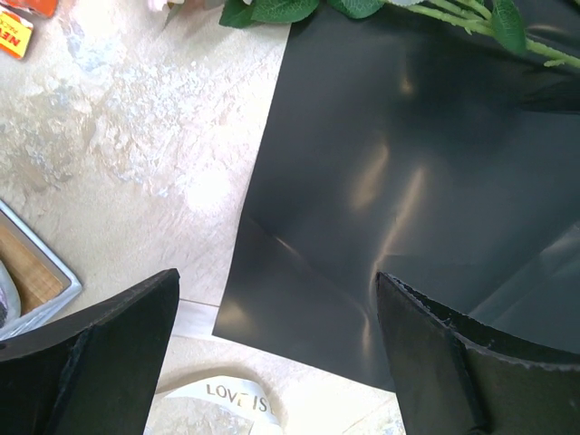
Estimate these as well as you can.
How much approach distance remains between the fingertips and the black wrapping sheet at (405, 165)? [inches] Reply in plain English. Looking down the gripper's axis, the fingertips are behind the black wrapping sheet at (405, 165) by 4.3in.
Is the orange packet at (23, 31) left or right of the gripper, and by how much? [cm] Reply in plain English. The TCP must translate sideways to align with the orange packet at (23, 31), by 15.6cm to the left.
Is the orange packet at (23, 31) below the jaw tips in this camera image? No.
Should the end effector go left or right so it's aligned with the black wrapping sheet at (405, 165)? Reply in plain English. The black wrapping sheet at (405, 165) is positioned to the gripper's right.
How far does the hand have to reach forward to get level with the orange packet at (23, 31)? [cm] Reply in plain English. The approach depth from the fingertips to the orange packet at (23, 31) is about 14.7cm.
